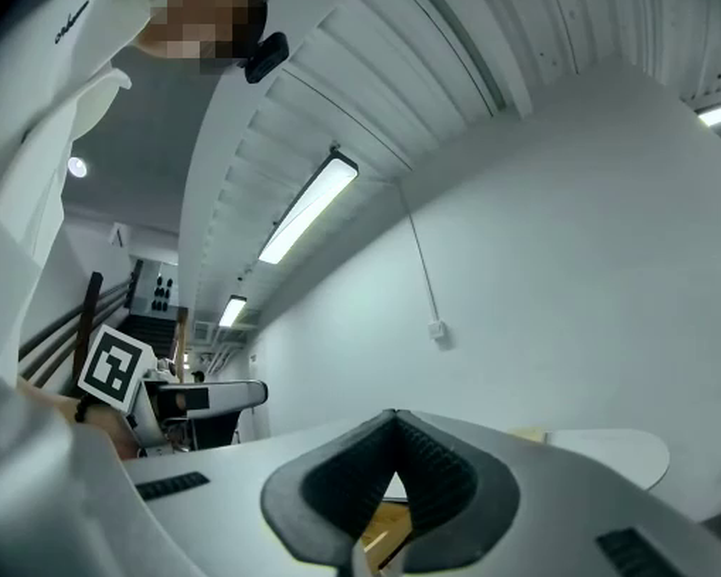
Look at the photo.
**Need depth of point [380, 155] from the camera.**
149.7 cm

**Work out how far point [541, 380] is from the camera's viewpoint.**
66.8 cm

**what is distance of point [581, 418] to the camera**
49.1 cm

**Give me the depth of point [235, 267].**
267.3 cm

